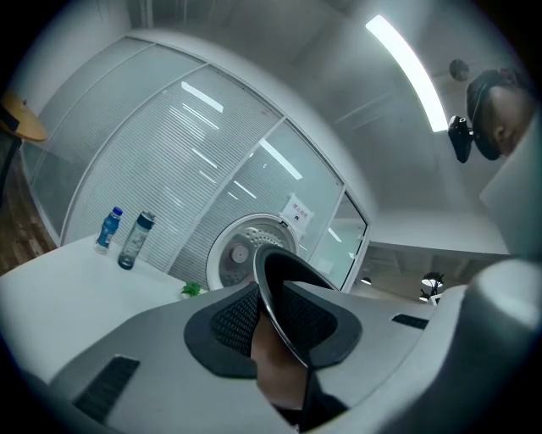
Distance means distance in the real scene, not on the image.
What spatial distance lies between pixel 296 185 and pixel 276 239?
0.984 meters

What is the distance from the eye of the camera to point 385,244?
162.4cm

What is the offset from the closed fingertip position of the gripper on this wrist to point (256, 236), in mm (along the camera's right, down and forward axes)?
(-43, -11, 209)

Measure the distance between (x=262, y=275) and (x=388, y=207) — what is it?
9.174 ft

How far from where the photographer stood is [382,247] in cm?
171.9

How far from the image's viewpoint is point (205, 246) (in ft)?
2.921

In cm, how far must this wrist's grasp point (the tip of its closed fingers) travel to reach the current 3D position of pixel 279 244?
25.3

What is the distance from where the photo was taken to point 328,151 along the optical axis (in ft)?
4.668

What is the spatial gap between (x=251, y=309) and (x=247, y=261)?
223 mm

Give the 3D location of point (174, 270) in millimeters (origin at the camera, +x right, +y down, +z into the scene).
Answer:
(-706, 383, 787)

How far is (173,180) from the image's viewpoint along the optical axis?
30.80 inches

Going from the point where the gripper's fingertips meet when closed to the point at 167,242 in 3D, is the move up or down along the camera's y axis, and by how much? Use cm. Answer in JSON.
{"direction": "down", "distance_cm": 11.0}

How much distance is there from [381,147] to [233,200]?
7.857 ft

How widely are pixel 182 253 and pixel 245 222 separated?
822mm

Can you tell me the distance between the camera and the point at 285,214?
116.0 cm

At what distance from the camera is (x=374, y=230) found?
186.6 centimetres

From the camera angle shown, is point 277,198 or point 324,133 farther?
point 324,133

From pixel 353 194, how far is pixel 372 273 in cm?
439.1

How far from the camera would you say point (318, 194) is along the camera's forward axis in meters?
1.347

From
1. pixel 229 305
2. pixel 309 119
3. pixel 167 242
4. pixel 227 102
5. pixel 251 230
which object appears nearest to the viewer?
pixel 229 305

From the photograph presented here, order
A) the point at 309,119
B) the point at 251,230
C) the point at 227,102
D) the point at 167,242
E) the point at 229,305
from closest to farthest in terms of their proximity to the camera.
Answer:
the point at 229,305 < the point at 251,230 < the point at 167,242 < the point at 227,102 < the point at 309,119

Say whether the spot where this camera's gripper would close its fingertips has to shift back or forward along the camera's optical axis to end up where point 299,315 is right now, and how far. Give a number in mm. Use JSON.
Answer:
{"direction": "back", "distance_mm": 29}

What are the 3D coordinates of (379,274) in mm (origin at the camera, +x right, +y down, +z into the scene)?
(4119, 2071, 3744)

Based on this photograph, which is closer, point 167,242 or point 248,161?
point 167,242

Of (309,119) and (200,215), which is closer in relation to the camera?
(200,215)

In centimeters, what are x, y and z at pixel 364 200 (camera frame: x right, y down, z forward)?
(148.2, -29.5, 174.4)

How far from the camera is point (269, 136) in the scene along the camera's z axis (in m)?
1.101
